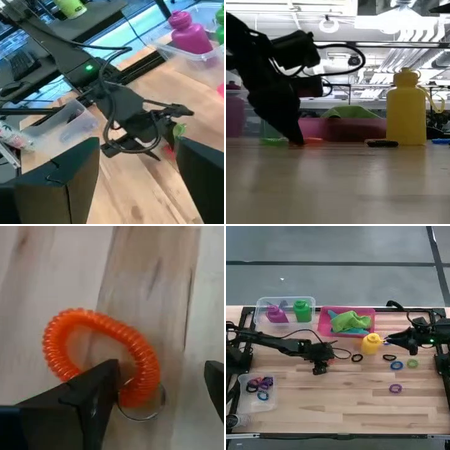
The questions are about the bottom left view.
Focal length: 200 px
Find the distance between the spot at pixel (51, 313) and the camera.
around 4.9 in

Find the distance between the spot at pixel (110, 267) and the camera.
around 4.9 in

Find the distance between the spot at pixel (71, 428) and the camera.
around 2.4 in

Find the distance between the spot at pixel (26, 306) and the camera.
around 4.9 in

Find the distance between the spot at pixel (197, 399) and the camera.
around 4.2 in

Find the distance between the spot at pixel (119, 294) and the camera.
around 4.7 in

